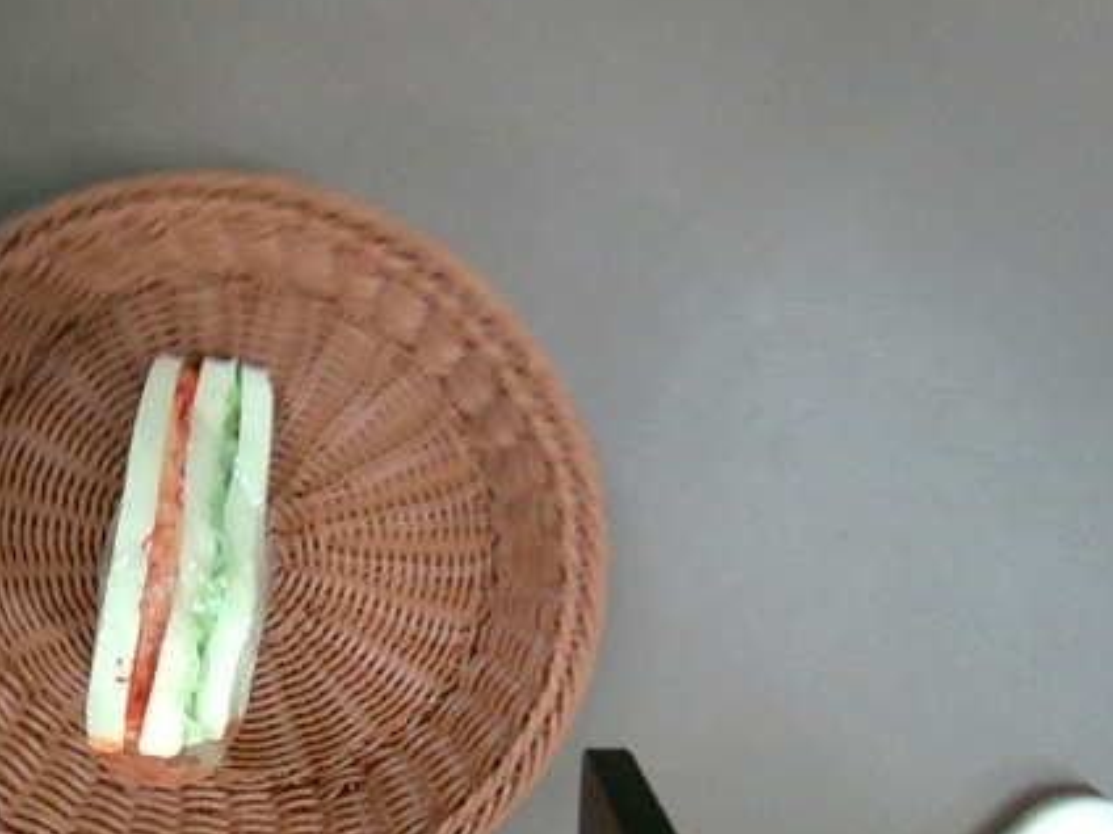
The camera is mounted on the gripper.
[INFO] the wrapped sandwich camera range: 13 inches.
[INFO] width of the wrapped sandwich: 2 inches.
